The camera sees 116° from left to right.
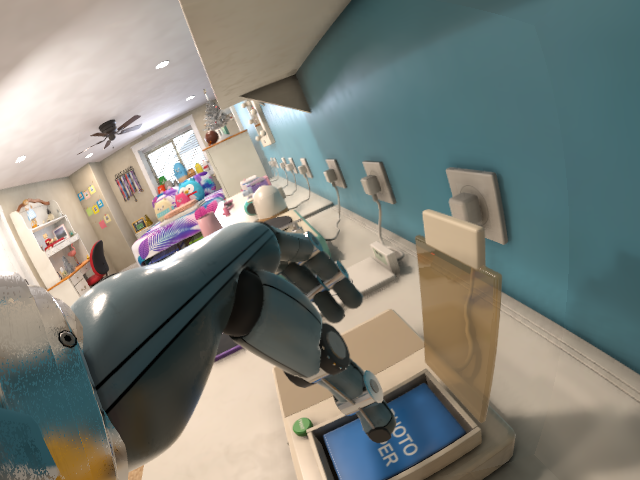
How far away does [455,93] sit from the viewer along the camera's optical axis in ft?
0.938

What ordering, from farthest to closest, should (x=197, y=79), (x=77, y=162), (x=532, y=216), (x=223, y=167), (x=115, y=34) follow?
(x=77, y=162) > (x=197, y=79) > (x=223, y=167) > (x=115, y=34) > (x=532, y=216)

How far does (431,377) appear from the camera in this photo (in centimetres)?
22.0

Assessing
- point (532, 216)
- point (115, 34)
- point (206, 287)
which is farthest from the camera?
point (115, 34)

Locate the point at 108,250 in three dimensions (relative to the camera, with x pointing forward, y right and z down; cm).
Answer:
(539.8, -424.5, 21.1)

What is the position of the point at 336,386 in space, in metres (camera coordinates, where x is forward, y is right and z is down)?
(0.133, 0.007, 0.066)

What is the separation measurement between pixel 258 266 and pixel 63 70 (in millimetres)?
2828

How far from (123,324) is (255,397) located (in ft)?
1.183

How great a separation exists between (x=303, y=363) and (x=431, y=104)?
0.331 m

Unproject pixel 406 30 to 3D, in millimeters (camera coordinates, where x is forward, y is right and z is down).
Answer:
(298, 98, -238)

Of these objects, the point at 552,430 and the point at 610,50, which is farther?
the point at 552,430

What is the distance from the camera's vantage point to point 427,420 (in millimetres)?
193

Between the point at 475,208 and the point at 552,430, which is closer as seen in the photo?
the point at 552,430

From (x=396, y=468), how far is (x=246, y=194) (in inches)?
83.76

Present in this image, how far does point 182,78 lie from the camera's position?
3.544 metres

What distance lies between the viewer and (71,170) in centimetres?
458.2

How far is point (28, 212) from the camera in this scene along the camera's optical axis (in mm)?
3176

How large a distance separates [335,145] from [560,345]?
656mm

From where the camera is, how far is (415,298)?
16.86 inches

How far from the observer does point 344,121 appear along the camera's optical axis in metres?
0.629

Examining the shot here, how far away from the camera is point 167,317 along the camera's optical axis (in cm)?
6.5

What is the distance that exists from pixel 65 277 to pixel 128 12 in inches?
137.14

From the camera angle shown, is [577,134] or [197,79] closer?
[577,134]
